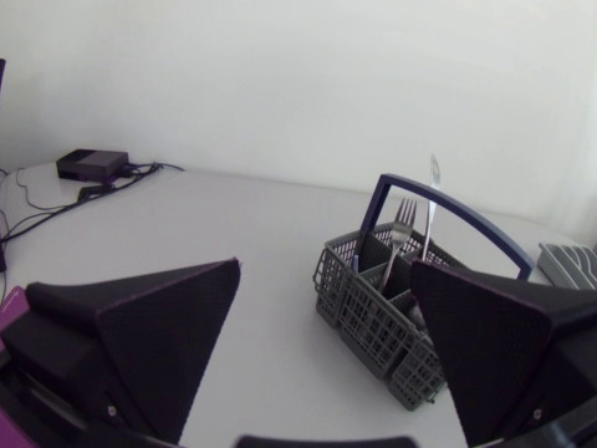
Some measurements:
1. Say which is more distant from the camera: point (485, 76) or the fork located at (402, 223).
point (485, 76)
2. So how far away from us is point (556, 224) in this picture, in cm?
79.3 cm
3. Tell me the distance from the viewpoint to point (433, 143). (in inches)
27.2 in
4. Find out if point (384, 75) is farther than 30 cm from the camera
yep
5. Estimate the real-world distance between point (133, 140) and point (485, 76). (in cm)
104.6 cm
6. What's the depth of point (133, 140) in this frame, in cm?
73.5 cm
